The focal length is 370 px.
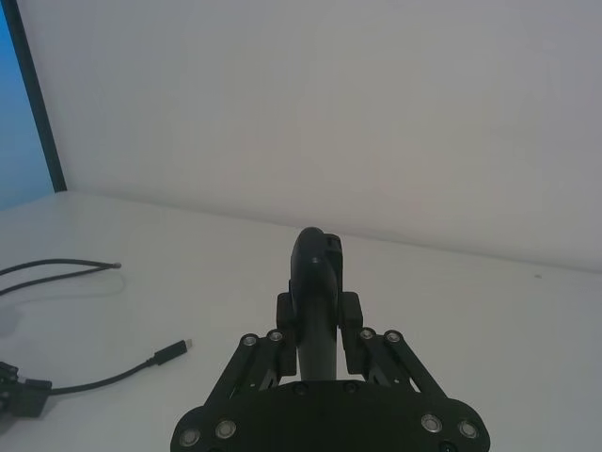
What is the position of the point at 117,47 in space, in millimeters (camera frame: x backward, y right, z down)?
(-576, -289, -279)

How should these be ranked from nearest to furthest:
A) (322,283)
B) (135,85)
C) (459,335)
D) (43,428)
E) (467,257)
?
1. (322,283)
2. (43,428)
3. (459,335)
4. (467,257)
5. (135,85)

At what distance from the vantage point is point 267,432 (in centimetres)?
9.6

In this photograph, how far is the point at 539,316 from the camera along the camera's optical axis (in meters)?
0.394

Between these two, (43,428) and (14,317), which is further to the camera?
(14,317)

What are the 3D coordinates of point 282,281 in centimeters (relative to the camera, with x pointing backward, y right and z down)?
(-45.3, -2.3, 6.8)

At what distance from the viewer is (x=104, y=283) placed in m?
0.445

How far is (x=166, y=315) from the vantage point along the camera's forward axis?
393 mm

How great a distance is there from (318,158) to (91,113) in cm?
42.2

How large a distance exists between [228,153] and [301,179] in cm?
12.7

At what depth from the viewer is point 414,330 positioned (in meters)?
0.375

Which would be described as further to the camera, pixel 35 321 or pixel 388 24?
pixel 388 24

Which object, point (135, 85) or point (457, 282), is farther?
point (135, 85)

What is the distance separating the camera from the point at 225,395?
0.117 metres

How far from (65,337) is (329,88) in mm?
418

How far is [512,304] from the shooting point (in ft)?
1.355

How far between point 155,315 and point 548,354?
0.391m

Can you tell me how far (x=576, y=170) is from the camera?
0.437m

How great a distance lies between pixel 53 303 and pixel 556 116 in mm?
607

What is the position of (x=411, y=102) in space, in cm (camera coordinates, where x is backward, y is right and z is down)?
(-46.6, 13.9, -15.5)

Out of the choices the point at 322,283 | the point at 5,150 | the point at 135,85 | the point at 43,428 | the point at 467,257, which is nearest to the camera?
the point at 322,283

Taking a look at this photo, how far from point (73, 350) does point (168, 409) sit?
0.126 metres

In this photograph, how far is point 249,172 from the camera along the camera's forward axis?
59.0 cm
